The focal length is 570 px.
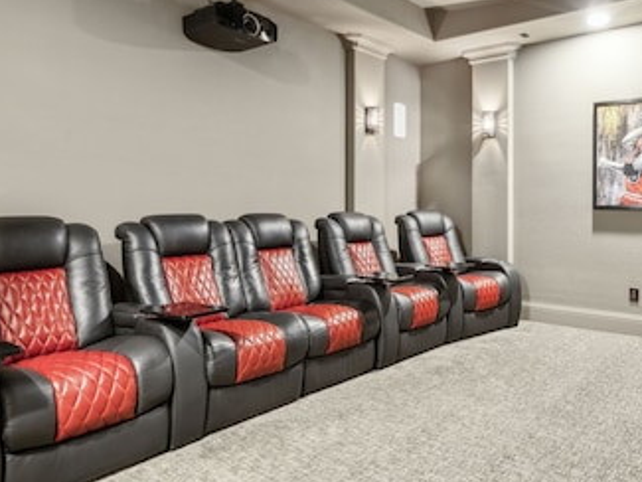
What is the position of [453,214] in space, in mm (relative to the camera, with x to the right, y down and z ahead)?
(1505, -299, 6256)

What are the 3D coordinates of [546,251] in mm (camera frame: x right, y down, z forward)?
(2265, 115, 5432)

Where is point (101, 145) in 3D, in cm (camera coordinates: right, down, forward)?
(-135, -62, 398)

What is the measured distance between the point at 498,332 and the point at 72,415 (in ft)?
11.8

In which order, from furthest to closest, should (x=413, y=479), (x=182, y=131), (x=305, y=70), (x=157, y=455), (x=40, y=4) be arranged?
(x=305, y=70)
(x=182, y=131)
(x=40, y=4)
(x=157, y=455)
(x=413, y=479)

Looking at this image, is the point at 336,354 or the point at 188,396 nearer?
the point at 188,396

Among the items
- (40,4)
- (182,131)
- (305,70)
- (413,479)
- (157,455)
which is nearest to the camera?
(413,479)

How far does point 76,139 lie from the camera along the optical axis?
12.7ft

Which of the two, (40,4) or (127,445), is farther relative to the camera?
(40,4)

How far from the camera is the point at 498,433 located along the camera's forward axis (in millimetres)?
2906

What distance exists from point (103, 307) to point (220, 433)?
3.04ft

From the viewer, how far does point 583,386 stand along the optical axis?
3.54 meters

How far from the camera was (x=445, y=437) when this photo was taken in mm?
2917

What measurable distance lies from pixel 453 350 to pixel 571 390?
120cm

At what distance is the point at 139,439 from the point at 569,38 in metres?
4.88

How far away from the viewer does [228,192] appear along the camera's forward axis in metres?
4.70

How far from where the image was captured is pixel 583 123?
506 centimetres

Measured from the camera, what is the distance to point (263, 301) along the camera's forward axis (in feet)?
13.5

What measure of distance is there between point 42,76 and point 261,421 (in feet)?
7.84

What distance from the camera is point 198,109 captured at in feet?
14.7

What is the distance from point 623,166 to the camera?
477 cm

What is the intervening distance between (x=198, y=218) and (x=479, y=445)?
232 centimetres

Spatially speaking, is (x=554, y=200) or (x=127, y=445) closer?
(x=127, y=445)
